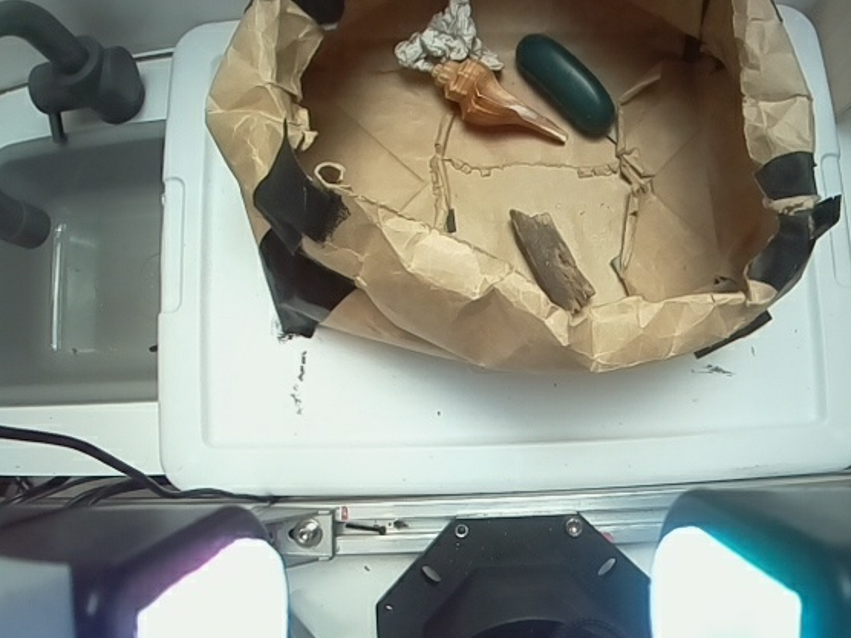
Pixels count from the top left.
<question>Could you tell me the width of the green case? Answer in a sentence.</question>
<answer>To grasp the green case, the gripper must open about 29 millimeters.</answer>
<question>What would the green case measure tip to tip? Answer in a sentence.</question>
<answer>Physically, the green case is about 77 millimeters in length.</answer>
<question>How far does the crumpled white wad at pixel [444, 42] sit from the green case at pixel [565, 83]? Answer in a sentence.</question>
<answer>The actual distance between the green case and the crumpled white wad is close to 73 millimeters.</answer>
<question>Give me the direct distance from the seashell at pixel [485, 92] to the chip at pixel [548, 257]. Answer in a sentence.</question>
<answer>The segment joining the seashell and the chip has a length of 101 millimeters.</answer>
